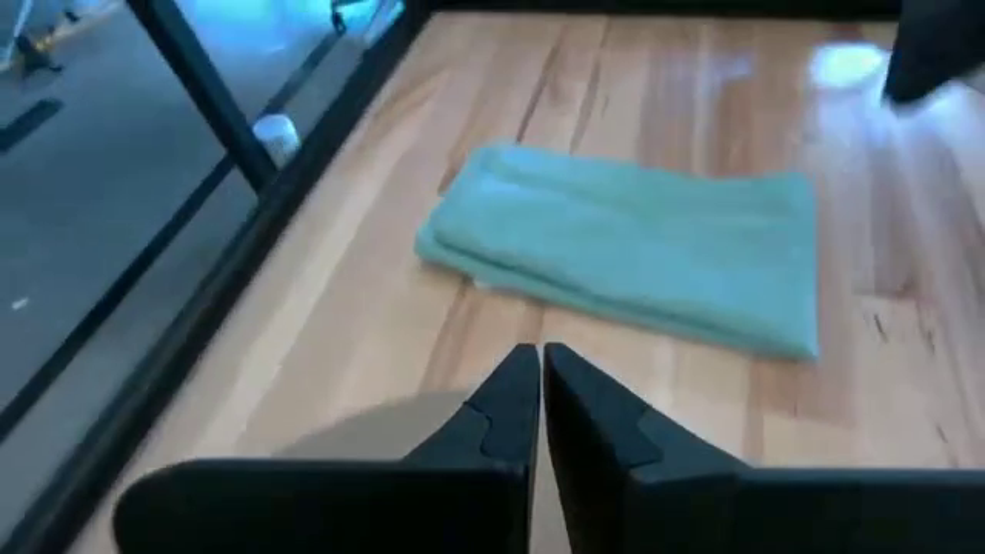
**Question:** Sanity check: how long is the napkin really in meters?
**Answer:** 0.249m

